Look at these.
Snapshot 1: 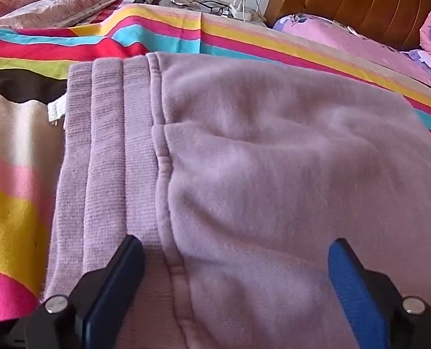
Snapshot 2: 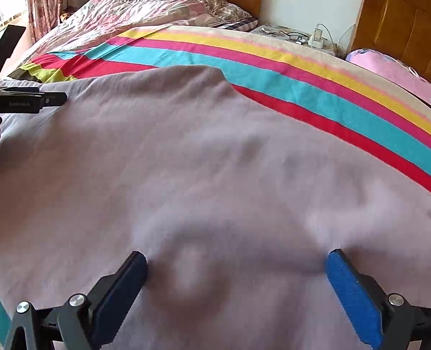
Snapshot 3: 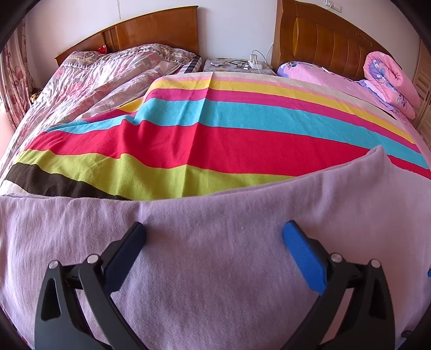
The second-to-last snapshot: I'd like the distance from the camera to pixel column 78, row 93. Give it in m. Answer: 0.246 metres, roughly.
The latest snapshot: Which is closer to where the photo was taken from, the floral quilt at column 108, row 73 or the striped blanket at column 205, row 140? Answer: It looks like the striped blanket is nearer.
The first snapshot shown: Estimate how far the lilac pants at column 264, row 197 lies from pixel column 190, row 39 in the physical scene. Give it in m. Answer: Looks like 0.312 metres.
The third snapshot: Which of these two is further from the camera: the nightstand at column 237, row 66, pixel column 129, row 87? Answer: Probably the nightstand at column 237, row 66.
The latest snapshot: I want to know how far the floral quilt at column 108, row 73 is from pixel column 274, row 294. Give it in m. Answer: That's roughly 1.274 metres.
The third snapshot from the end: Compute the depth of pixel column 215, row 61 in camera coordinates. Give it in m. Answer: 0.198 metres.
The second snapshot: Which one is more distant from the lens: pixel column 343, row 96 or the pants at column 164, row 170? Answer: The more distant is pixel column 343, row 96.
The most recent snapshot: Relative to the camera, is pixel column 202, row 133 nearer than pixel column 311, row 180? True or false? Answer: false
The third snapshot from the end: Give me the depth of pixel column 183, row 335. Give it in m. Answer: Estimated at 0.093 metres.
